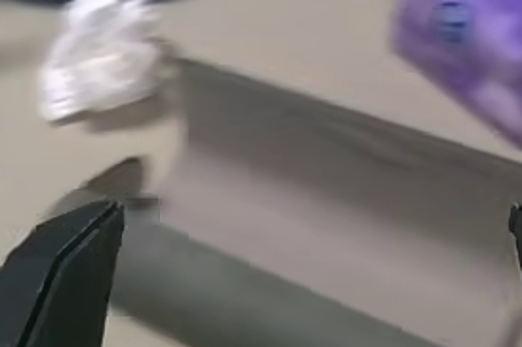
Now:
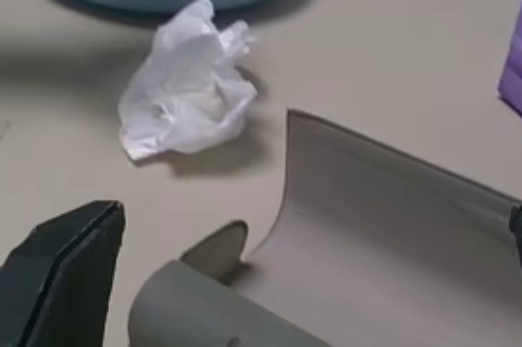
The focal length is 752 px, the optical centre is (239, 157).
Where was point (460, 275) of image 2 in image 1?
[335, 191]
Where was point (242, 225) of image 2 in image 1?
[137, 161]
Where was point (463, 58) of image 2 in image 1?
[363, 17]
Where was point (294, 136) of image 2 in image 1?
[183, 81]
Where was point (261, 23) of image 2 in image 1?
out of view
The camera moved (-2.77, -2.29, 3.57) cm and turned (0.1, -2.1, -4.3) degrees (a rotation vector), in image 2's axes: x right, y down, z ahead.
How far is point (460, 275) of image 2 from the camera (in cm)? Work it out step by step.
Match in image 1: (335, 191)
Lens distortion: small
Without the rotation = (335, 191) rotated by (-0.1, 2.1, 4.3) degrees = (360, 201)
Shift in x = 360 − 460 = -100 px
Pixels from centre = 360 − 239 = 121 px
Depth = (focal length × move right − pixels from centre × move ahead) / shift = (752 × (-2.77) − 121 × 3.57) / (-100) = (-2083.04 − 431.97) / (-100) = -2515.01 / (-100) = 25.2 cm
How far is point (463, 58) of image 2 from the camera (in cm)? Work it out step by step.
Match in image 1: (363, 17)
Lens distortion: small
Without the rotation = (363, 17) rotated by (-0.1, 2.1, 4.3) degrees = (402, 28)
Shift in x = 402 − 463 = -61 px
Pixels from centre = 402 − 239 = 163 px
Depth = (focal length × move right − pixels from centre × move ahead) / shift = (752 × (-2.77) − 163 × 3.57) / (-61) = (-2083.04 − 581.91) / (-61) = -2664.95 / (-61) = 43.7 cm
